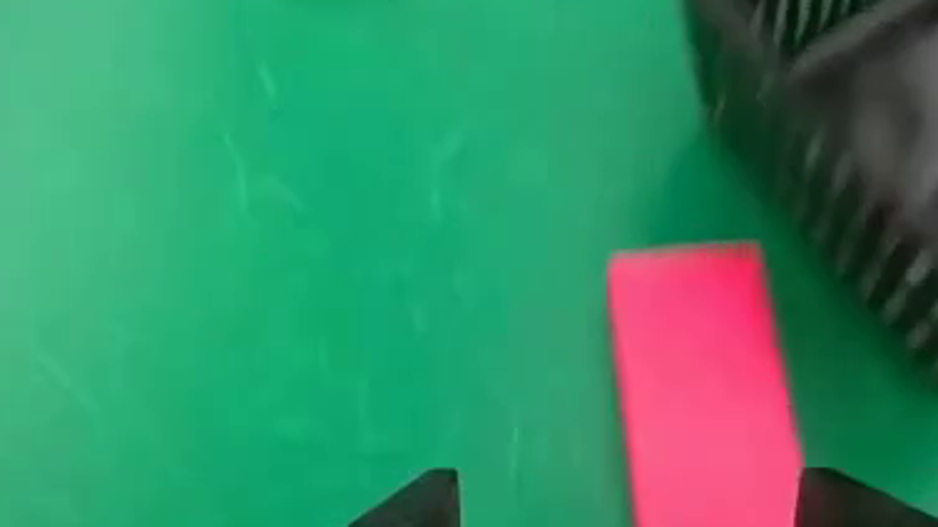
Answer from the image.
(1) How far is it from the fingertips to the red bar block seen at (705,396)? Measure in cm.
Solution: 4.5
